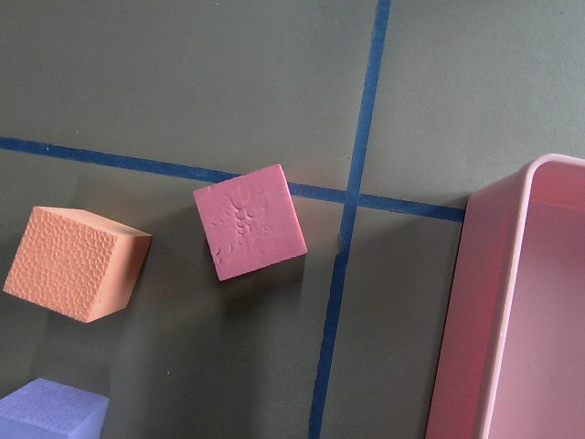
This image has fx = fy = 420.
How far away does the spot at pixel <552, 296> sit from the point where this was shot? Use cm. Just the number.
32.1
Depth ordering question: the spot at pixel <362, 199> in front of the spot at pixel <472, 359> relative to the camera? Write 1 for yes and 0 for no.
0
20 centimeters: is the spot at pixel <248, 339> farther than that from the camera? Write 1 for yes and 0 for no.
1
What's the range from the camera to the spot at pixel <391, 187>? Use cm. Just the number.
32.9
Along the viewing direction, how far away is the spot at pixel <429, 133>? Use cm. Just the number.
33.0
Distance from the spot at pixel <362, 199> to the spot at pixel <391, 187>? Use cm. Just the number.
2.5
